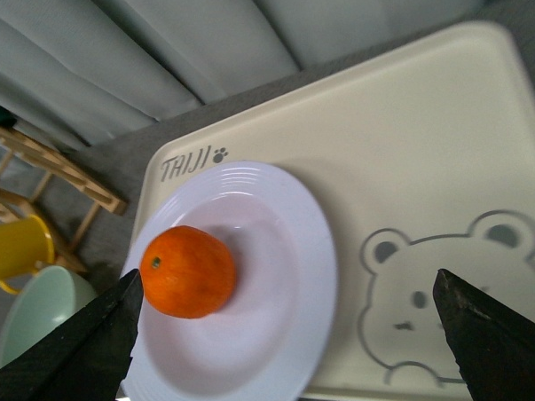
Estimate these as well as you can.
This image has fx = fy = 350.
[request] Looking through the wrist camera, on which side of the gripper would you not find the orange near x=186, y=270: right or left?
[reply] right
[request] Which side of the orange near x=186, y=270 is its far side from the gripper, right or left, as the camera sees it?
[reply] left
